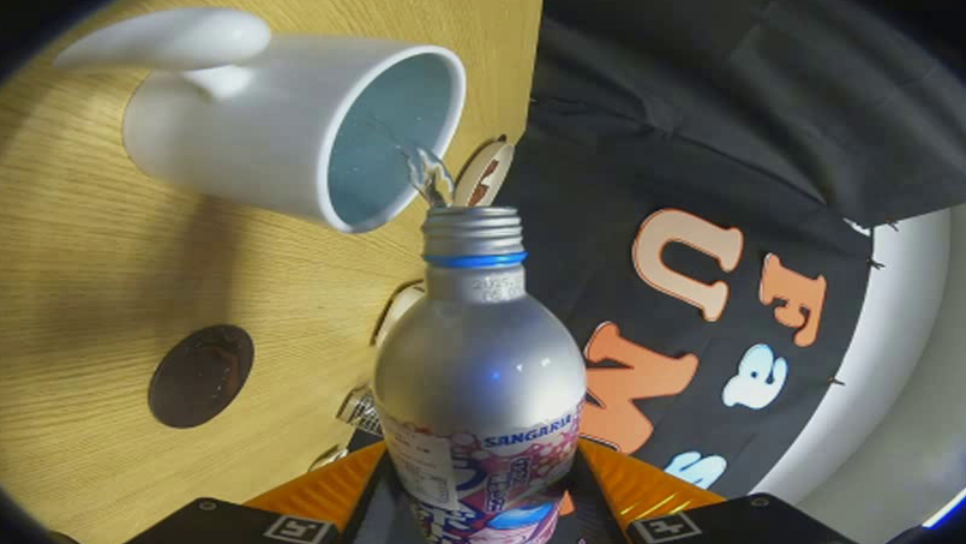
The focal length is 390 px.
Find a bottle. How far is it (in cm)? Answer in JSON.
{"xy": [480, 363], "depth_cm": 9.8}
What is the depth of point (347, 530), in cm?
7.9
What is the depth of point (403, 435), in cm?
10.7
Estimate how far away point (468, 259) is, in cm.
10.2
